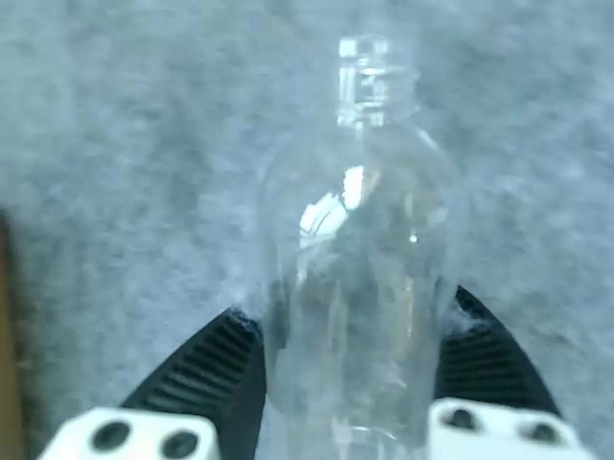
From where this photo was taken, how far away is pixel (299, 286)?
(A) 23.4 inches
(B) 8.0 inches
(C) 4.7 inches
(D) 13.6 inches
(C) 4.7 inches
Give the 3D distance separating pixel (586, 209) and pixel (299, 286).
(A) 6.4 inches
(B) 3.1 inches
(C) 13.1 inches
(B) 3.1 inches
what is distance of pixel (203, 272) to the camera
(A) 9.2 inches
(B) 5.5 inches
(C) 3.3 inches
(D) 15.6 inches
(B) 5.5 inches
Depth of pixel (586, 209) from the viewer?
(A) 4.5 inches
(B) 2.8 inches
(C) 7.2 inches
(A) 4.5 inches
Is pixel (11, 55) nearer than 2.2 inches to the camera or not?
(A) No
(B) Yes
(A) No
Pixel (437, 310) — depth?
(A) 2.8 inches
(B) 4.5 inches
(B) 4.5 inches
Checking: how far is pixel (89, 46) from my camera right now?
(A) 1.1 inches
(B) 4.8 inches
(C) 2.3 inches
(D) 0.5 inches
(B) 4.8 inches
